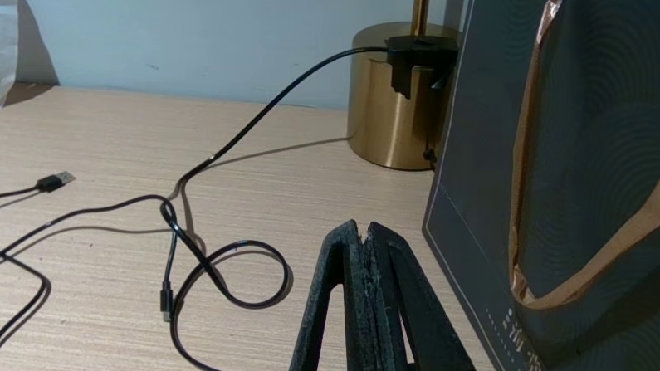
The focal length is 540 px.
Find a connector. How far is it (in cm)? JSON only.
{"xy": [167, 286], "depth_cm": 40.0}
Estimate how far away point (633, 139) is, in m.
0.219
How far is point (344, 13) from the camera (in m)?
0.569
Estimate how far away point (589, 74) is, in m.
0.237
